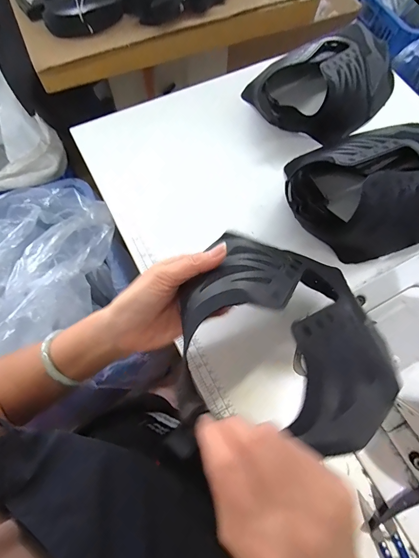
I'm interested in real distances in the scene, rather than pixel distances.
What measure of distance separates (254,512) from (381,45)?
0.654m

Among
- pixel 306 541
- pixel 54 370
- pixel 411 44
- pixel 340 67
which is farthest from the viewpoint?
pixel 411 44

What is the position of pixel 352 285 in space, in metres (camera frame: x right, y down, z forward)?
(0.179, 0.008, 0.390)

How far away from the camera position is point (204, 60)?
2.282ft

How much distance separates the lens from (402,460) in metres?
0.322

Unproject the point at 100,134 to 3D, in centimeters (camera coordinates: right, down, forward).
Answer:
(-16.0, -21.2, 45.8)

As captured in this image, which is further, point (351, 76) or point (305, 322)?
point (351, 76)

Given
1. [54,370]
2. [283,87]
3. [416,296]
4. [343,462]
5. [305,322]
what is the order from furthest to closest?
1. [283,87]
2. [416,296]
3. [343,462]
4. [54,370]
5. [305,322]

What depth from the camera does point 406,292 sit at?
1.228ft

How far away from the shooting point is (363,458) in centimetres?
33.2

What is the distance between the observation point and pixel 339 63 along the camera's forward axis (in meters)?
0.448

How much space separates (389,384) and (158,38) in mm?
618

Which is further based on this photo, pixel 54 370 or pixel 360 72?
pixel 360 72

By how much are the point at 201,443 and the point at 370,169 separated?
1.225ft

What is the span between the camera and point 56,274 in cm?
46.4

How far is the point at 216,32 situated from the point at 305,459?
0.672 metres

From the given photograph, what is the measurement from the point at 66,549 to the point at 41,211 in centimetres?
54.8

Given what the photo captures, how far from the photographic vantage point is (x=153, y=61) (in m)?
0.563

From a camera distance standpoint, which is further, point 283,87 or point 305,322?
point 283,87

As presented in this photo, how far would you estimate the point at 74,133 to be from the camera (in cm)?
46.1

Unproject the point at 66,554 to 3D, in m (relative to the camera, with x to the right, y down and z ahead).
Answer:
(-0.077, 0.149, 0.168)

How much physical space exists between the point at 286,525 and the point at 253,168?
427 mm

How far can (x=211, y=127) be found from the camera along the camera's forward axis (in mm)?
473
